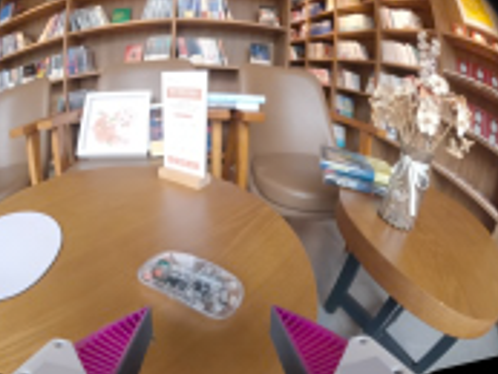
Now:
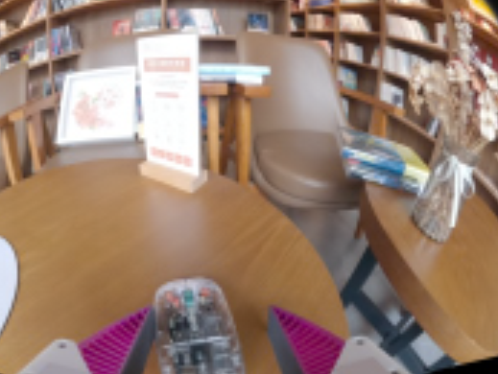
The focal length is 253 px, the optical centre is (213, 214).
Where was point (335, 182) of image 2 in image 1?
[319, 193]
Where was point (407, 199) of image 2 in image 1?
[378, 201]
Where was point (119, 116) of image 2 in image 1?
[133, 135]
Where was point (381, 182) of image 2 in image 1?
[353, 187]
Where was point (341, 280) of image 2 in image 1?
[329, 286]
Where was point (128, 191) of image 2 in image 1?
[149, 187]
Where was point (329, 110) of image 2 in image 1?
[320, 135]
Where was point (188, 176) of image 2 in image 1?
[196, 177]
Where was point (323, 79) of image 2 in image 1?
[315, 106]
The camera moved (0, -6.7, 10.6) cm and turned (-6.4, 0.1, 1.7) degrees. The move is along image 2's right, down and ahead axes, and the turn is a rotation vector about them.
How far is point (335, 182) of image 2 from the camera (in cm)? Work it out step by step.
Same point in image 1: (319, 193)
Lens distortion: too large to triangulate
Depth by eye ≈ 60.1 cm
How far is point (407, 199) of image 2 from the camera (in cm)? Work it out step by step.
Same point in image 1: (378, 201)
Lens distortion: too large to triangulate
Depth by eye ≈ 37.1 cm
